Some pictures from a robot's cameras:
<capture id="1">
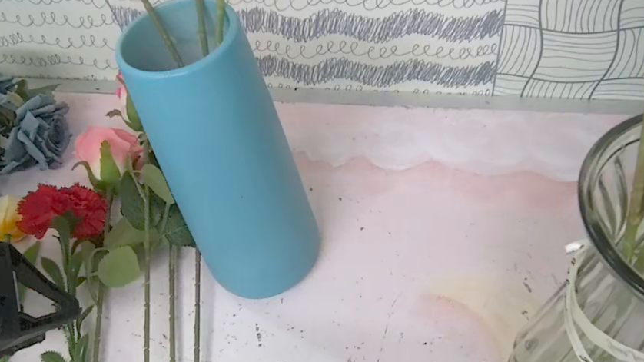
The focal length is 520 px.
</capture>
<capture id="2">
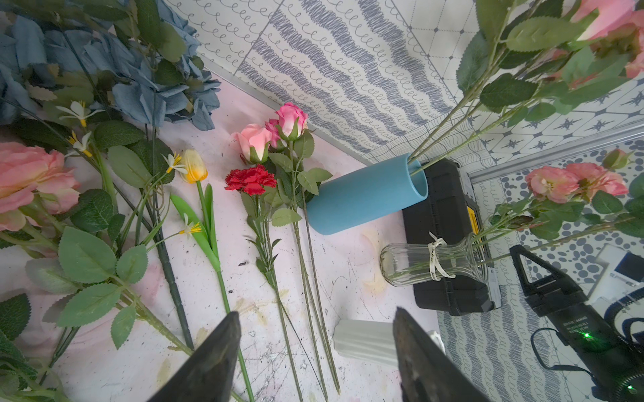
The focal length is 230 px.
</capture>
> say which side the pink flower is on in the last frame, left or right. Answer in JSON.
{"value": "right"}
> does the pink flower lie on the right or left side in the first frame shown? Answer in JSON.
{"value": "left"}
